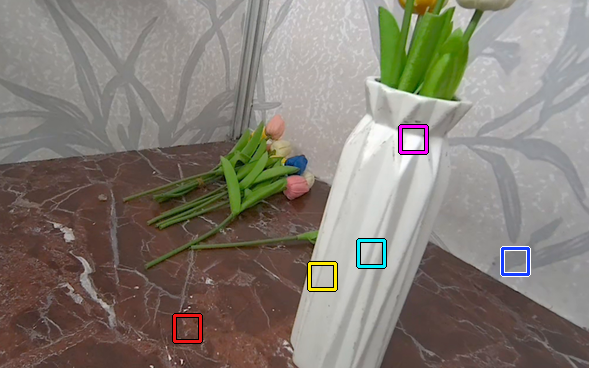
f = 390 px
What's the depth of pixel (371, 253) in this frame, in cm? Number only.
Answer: 30.2
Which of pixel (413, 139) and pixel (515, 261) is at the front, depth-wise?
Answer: pixel (413, 139)
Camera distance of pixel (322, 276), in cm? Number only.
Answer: 32.5
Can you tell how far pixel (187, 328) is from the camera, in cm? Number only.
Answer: 36.7
